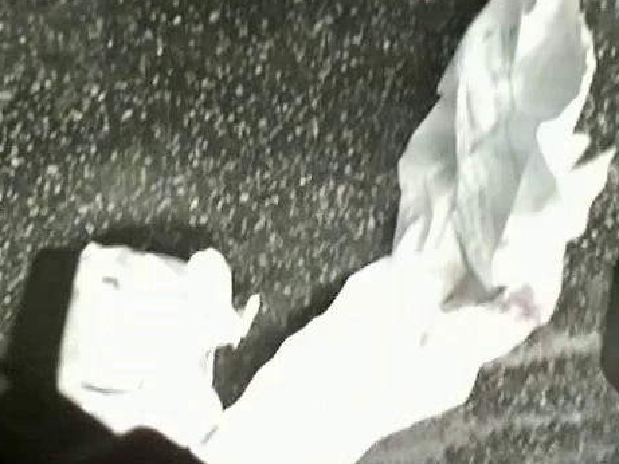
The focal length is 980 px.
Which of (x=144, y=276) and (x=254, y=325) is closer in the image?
(x=144, y=276)

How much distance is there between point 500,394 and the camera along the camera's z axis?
17.70 inches

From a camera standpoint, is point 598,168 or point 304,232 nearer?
point 598,168

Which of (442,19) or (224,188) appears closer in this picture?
(442,19)

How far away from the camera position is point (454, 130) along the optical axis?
32.6 centimetres

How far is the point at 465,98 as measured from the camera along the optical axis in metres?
0.302

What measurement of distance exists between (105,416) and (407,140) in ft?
0.477

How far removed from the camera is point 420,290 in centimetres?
35.8

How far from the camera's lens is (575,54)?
0.902 feet

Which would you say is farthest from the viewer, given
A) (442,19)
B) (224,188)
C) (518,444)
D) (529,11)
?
(518,444)

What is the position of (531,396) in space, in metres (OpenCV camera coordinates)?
(0.093, 0.070, 0.453)

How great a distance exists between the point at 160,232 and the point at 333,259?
0.068 metres

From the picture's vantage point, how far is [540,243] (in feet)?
0.923

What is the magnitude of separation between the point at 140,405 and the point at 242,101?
117 millimetres

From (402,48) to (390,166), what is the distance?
48 mm

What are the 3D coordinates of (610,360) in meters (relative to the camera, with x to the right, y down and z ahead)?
(0.049, 0.021, 0.175)

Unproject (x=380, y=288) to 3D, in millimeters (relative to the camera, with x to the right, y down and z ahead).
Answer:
(25, 21, 376)

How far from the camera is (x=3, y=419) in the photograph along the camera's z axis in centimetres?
10.6

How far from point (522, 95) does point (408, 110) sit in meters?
0.054

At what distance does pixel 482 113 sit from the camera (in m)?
0.300

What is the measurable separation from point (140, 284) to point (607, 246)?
0.595 feet

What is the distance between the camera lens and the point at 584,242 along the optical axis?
39.5cm

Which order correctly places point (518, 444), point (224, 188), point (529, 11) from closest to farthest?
point (529, 11)
point (224, 188)
point (518, 444)
